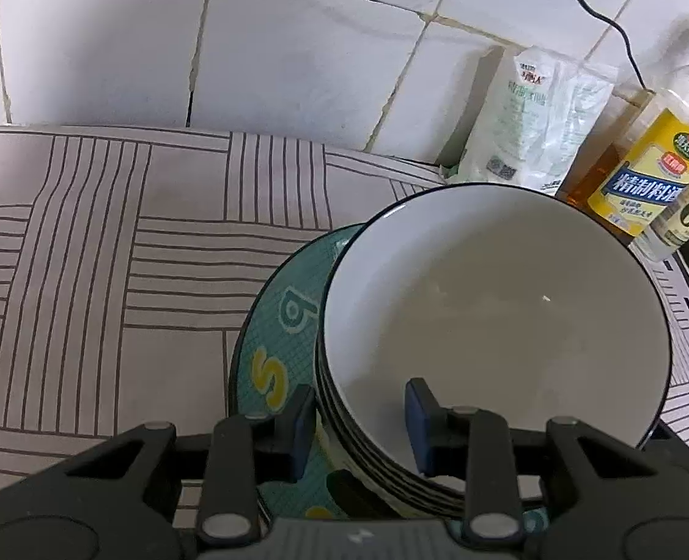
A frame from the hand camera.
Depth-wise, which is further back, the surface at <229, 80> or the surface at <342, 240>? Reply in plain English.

Of the surface at <229, 80> and the surface at <342, 240>, the more remote from the camera is the surface at <229, 80>.

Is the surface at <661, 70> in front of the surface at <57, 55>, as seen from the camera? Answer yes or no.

no

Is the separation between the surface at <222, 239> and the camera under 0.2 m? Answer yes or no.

no

